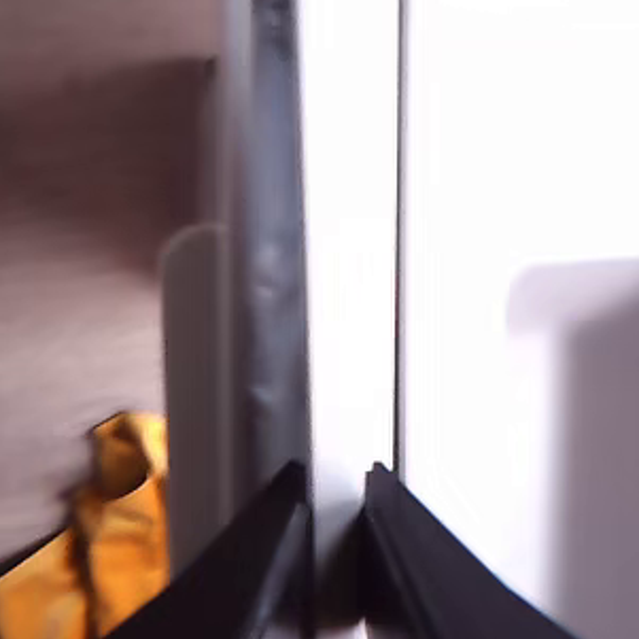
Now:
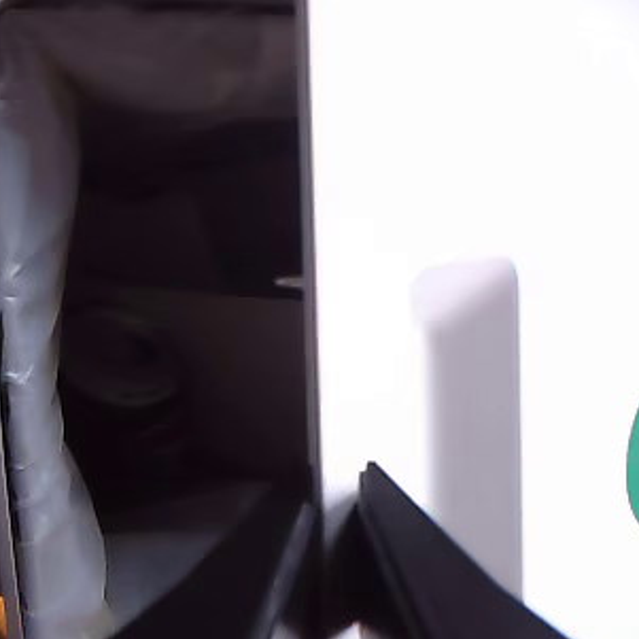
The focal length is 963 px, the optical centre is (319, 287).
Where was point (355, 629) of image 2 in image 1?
moved
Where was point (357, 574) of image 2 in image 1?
on the gripper
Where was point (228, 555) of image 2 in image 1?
on the gripper
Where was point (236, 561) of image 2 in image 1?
on the gripper
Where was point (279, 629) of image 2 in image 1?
on the gripper
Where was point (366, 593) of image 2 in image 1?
on the gripper
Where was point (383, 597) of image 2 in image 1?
on the gripper
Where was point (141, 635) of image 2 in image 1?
on the gripper
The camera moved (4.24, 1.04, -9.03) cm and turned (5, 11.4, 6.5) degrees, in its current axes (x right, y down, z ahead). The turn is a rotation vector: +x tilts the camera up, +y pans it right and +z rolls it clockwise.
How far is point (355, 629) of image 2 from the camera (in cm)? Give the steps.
In image 1: it moved, so can't triangulate
Depth by eye ~ 12.2 cm
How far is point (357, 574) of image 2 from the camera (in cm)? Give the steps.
In image 1: it moves with the camera, so can't triangulate
Depth by eye ~ 11.8 cm
